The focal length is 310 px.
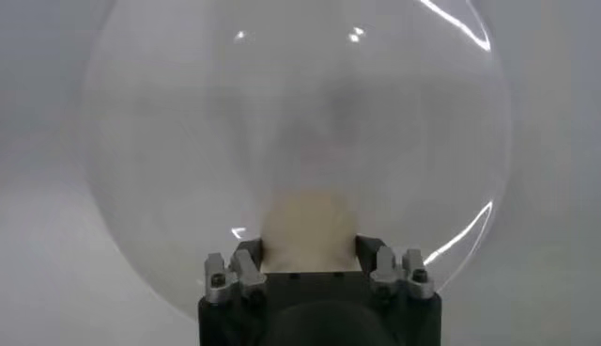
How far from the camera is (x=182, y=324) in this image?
25.6cm

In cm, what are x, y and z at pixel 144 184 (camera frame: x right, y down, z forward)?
(-12.5, 0.6, 24.3)

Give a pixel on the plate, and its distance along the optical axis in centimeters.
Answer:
[470,38], 25.4 centimeters

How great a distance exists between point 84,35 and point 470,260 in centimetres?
36.8

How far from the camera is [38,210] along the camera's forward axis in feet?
0.807

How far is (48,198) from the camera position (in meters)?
0.247

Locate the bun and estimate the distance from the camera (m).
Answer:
(308, 230), 0.228 m

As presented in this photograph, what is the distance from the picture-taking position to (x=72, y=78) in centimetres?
24.7

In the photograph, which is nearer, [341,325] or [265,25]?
[341,325]

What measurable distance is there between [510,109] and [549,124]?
39mm

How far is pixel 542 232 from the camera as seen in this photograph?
10.64 inches

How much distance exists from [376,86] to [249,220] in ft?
0.496

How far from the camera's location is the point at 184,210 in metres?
0.249

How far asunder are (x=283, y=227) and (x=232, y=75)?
0.127 meters

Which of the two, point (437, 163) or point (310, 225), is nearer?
point (310, 225)

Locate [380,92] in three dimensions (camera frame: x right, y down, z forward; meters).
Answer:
(0.064, -0.069, 0.257)

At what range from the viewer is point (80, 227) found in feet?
0.815

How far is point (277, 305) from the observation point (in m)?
0.141
